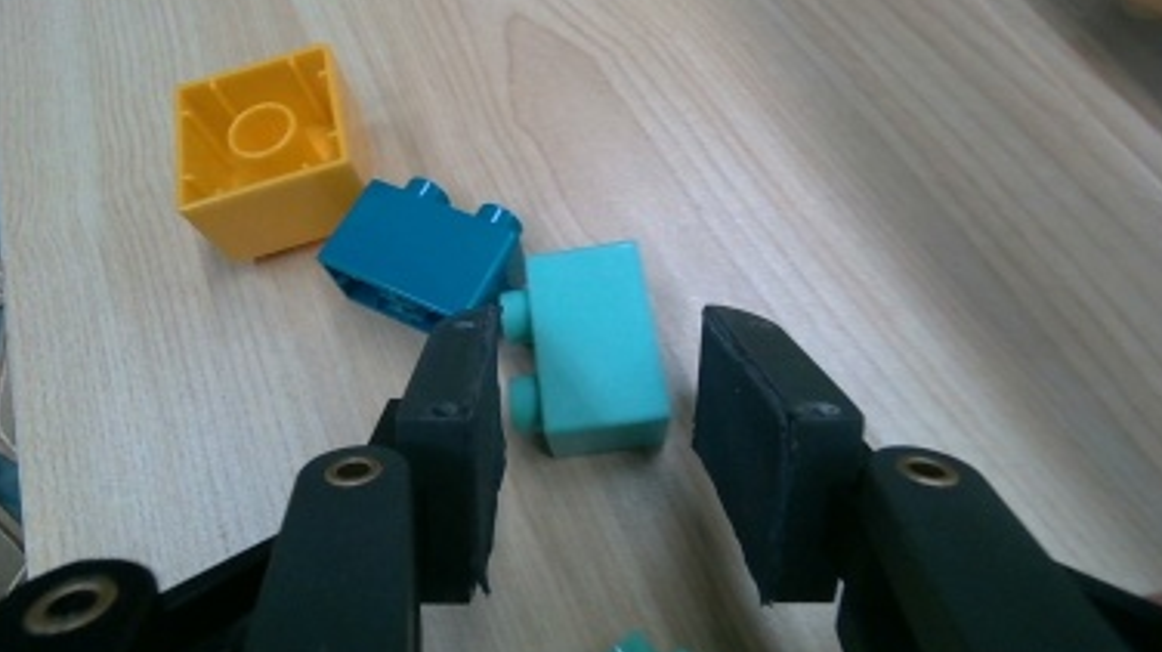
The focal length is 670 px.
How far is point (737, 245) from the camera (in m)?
0.128
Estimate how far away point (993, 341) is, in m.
0.115
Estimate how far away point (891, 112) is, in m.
0.137
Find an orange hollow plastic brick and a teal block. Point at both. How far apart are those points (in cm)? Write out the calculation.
Orange hollow plastic brick: pixel (270, 140), depth ~ 12.9 cm
Teal block: pixel (594, 400), depth ~ 8.8 cm
Gap across the image ~ 7.5 cm
Depth gap = 12.9 - 8.8 = 4.1 cm
Distance = sqrt(gap across the image**2 + depth gap**2) = sqrt(7.5**2 + 4.1**2) = 8.5 cm
